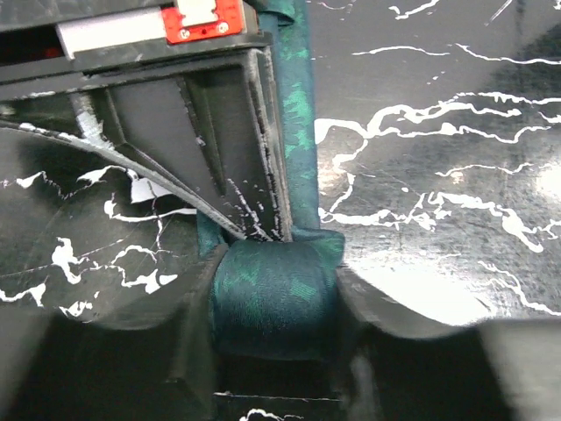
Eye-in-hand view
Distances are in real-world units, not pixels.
### Distance between the spot at (223, 390) and the spot at (543, 163) please
Reply in plain English.
184 mm

### Depth estimate for the spot at (12, 224), please. Reply in plain English.
Looks like 163 mm.

### Which of these is closer to the viewer: the spot at (223, 390) or the spot at (543, 163)? Reply in plain English.
I'd say the spot at (223, 390).

### Depth to the spot at (219, 230), please. Reply in plain English.
Maybe 151 mm.

### the depth at the spot at (123, 132)? Reply in plain English.
Maybe 118 mm.

